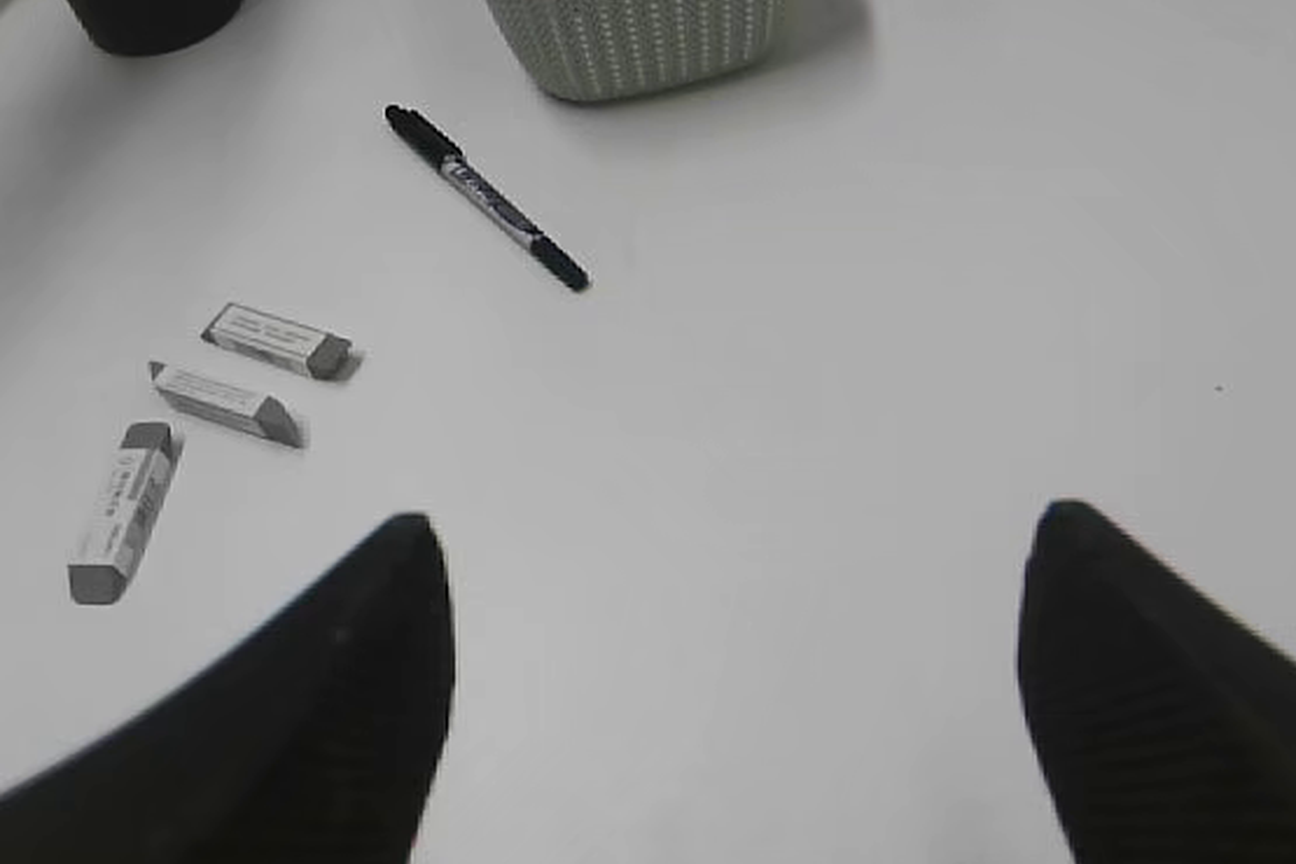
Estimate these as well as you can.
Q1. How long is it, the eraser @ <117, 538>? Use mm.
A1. 67 millimetres

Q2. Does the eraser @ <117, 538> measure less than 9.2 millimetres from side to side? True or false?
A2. false

